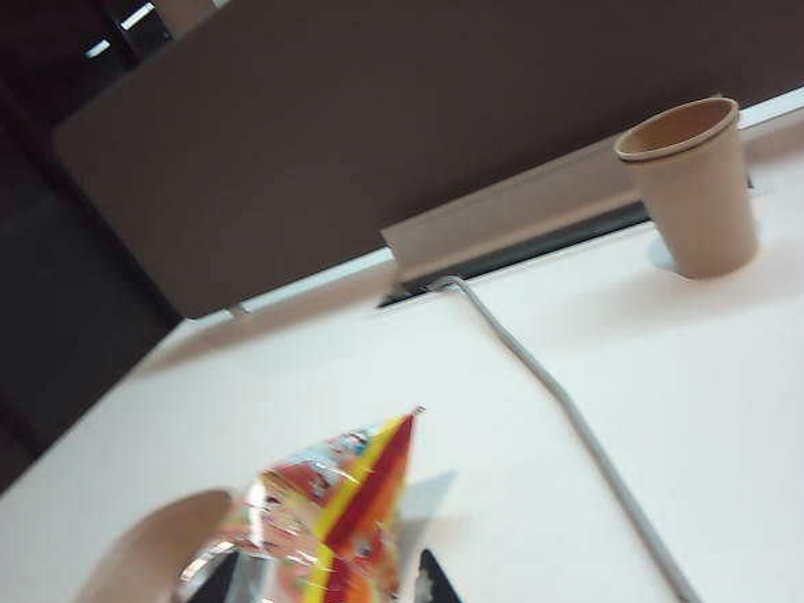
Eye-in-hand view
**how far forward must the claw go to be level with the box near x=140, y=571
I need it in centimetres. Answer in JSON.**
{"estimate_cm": 20.2}

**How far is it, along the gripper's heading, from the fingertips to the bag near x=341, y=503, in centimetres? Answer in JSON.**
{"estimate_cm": 16.0}

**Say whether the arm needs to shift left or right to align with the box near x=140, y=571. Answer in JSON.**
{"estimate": "left"}

